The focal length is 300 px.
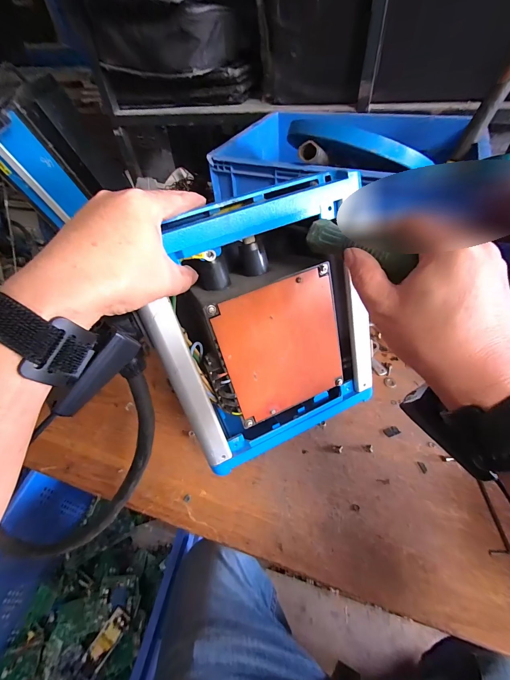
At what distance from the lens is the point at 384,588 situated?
303 millimetres

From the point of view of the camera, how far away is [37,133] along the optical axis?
0.93 m

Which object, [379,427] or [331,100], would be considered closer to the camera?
[379,427]

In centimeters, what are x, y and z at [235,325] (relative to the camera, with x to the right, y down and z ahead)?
(-1.8, -1.4, 28.1)

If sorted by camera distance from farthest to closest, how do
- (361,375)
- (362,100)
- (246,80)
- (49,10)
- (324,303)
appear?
(49,10) > (246,80) > (362,100) > (361,375) > (324,303)

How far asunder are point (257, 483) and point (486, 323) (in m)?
0.31

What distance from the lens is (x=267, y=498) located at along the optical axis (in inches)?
14.18

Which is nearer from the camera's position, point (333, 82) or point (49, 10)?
point (333, 82)

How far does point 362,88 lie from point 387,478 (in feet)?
2.70

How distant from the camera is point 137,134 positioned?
1.32m

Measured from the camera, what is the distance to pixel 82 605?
71.1 cm

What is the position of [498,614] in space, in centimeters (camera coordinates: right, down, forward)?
(22.9, 25.8, 28.0)

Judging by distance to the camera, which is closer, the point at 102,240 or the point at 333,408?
the point at 102,240

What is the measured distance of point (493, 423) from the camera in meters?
0.16

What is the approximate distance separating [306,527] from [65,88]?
1.53 metres

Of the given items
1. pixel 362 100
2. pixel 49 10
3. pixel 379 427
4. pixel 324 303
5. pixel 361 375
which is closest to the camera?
pixel 324 303

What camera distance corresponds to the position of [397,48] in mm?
632

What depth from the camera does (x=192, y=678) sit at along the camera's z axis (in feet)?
1.27

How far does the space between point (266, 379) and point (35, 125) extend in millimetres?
1158

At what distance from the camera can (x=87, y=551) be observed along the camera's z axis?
78.6cm

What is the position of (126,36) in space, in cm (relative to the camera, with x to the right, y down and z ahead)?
(-32.2, -76.1, 74.6)

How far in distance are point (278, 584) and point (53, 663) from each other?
543 millimetres

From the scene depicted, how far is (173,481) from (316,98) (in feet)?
3.01
